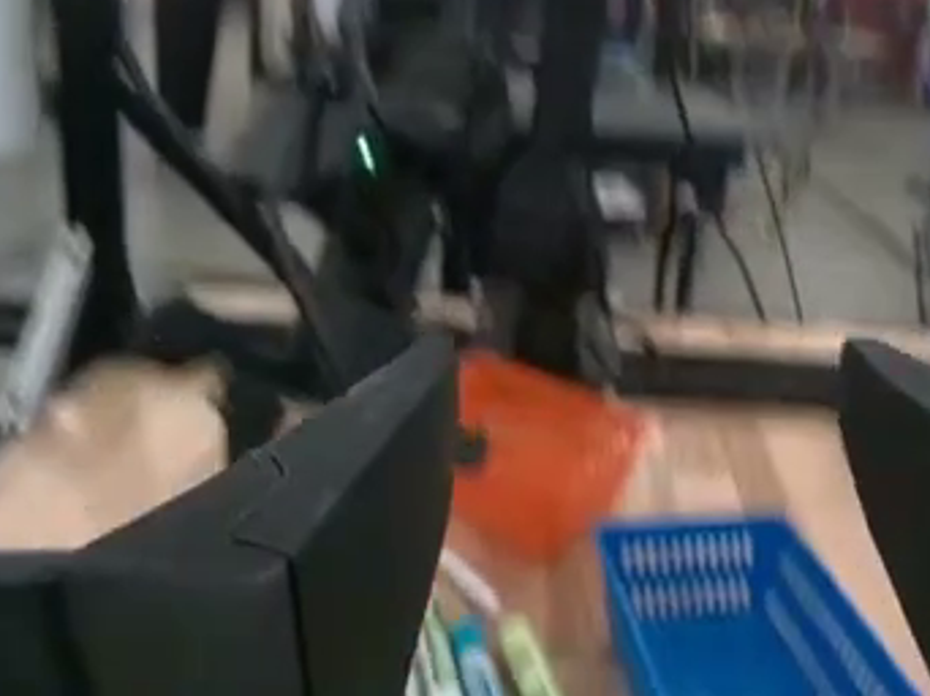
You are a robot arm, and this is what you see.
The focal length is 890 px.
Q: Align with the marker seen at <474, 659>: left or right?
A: left
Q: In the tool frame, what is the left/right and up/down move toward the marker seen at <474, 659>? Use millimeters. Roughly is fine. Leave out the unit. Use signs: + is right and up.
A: [-58, -302]
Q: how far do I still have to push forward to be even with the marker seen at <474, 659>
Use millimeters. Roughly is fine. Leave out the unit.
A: 235
